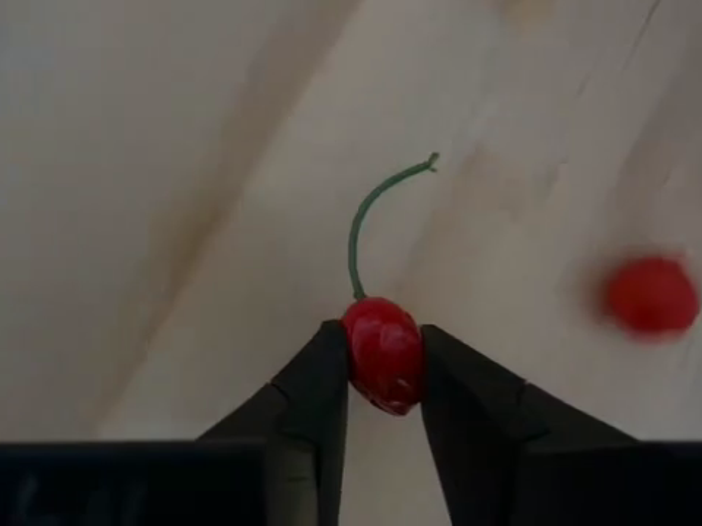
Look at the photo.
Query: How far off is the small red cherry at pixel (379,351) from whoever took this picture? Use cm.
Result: about 10.0 cm
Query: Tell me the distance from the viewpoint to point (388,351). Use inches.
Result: about 4.0 in
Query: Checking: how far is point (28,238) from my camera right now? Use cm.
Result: about 10.9 cm
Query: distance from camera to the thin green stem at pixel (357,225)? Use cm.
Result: about 13.0 cm
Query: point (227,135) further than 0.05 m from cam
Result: yes
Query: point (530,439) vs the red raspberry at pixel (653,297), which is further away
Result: the red raspberry at pixel (653,297)
